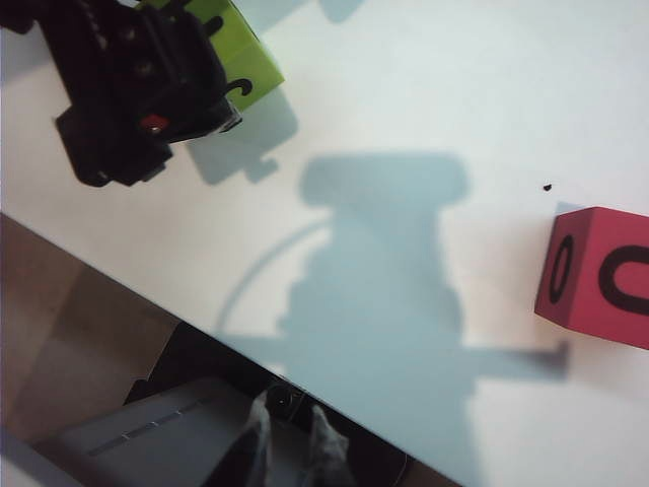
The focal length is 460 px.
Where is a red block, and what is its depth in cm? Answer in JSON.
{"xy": [593, 289], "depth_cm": 18.2}
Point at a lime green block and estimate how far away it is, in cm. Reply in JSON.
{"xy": [244, 58], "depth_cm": 22.6}
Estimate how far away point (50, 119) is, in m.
0.281
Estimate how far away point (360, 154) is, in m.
0.248
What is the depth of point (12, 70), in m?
0.287
